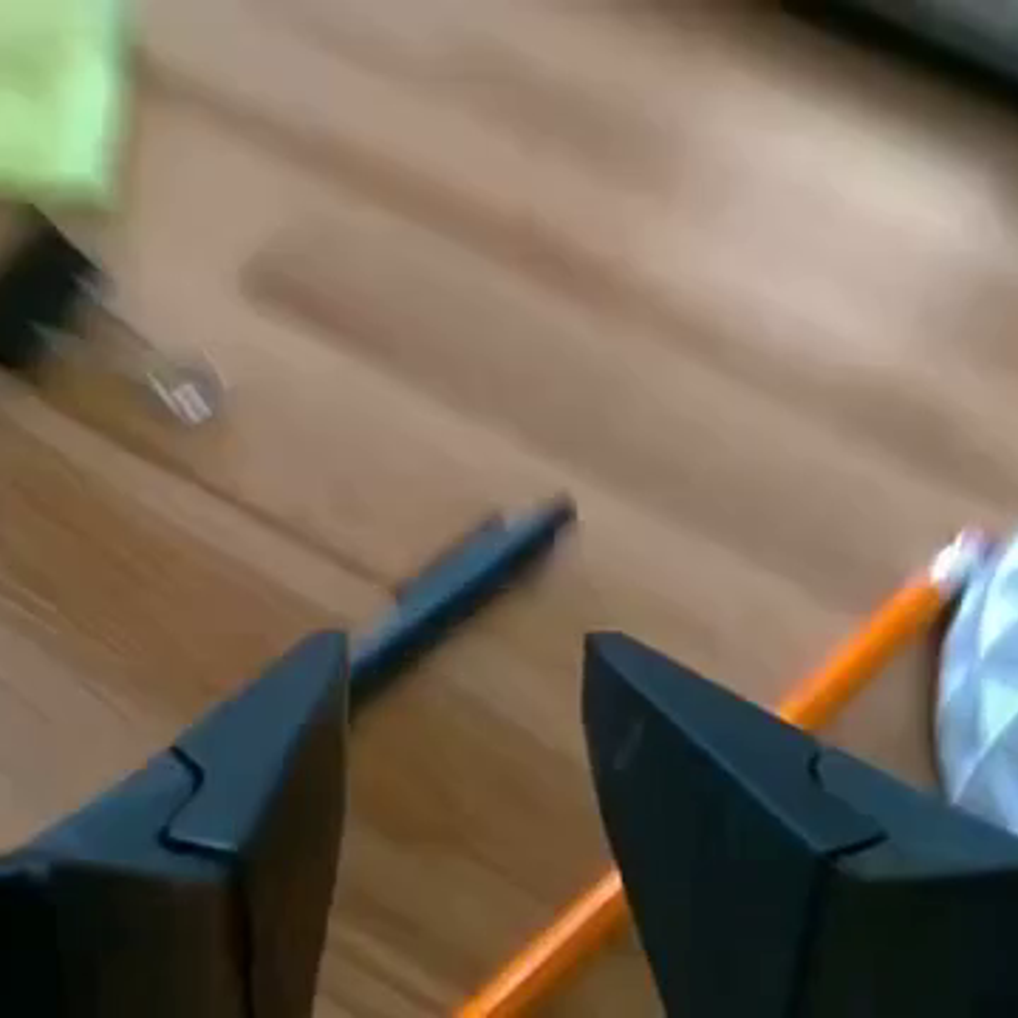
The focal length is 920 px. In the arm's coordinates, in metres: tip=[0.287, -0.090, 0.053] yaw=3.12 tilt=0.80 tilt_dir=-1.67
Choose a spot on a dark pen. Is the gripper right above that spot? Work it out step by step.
Dark pen: pixel (465, 589)
Where the gripper would land: (410, 772)
Offset right in the image ≈ 0.012 m
Offset up in the image ≈ 0.039 m
Image right, in the arm's axes = (cos(yaw), sin(yaw)) = (cos(3.12), sin(3.12)) = (-1.000, 0.022)
Image up, in the arm's axes = (-sin(yaw), cos(yaw)) = (-0.022, -1.000)
Move = offset right × image right + offset up × image up = 0.012 × (-1.000, 0.022) + 0.039 × (-0.022, -1.000) = (-0.013, -0.039) m
Target = tip + move = (0.287, -0.090) + (-0.013, -0.039) = (0.274, -0.129) m
Distance to move = √((-0.013)² + (-0.039)²) = 0.041 m
Lined up (within 0.02 m)? 0.041 ≥ 0.02, so no
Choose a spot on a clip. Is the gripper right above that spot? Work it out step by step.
Clip: pixel (49, 320)
Where the gripper would land: (410, 772)
Offset right in the image ≈ -0.084 m
Offset up in the image ≈ 0.099 m
Image right, in the arm's axes = (cos(yaw), sin(yaw)) = (cos(3.12), sin(3.12)) = (-1.000, 0.022)
Image up, in the arm's axes = (-sin(yaw), cos(yaw)) = (-0.022, -1.000)
Move = offset right × image right + offset up × image up = -0.084 × (-1.000, 0.022) + 0.099 × (-0.022, -1.000) = (0.082, -0.101) m
Target = tip + move = (0.287, -0.090) + (0.082, -0.101) = (0.369, -0.191) m
Distance to move = √(0.082² + (-0.101)²) = 0.130 m
Lined up (within 0.02 m)? 0.130 ≥ 0.02, so no
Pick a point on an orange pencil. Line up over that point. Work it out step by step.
Orange pencil: pixel (844, 671)
Where the gripper would land: (410, 772)
Offset right in the image ≈ 0.096 m
Offset up in the image ≈ 0.024 m
Image right, in the arm's axes = (cos(yaw), sin(yaw)) = (cos(3.12), sin(3.12)) = (-1.000, 0.022)
Image up, in the arm's axes = (-sin(yaw), cos(yaw)) = (-0.022, -1.000)
Move = offset right × image right + offset up × image up = 0.096 × (-1.000, 0.022) + 0.024 × (-0.022, -1.000) = (-0.097, -0.022) m
Target = tip + move = (0.287, -0.090) + (-0.097, -0.022) = (0.190, -0.112) m
Distance to move = √((-0.097)² + (-0.022)²) = 0.099 m
Lined up to begin with (within 0.02 m)? 0.099 ≥ 0.02, so no
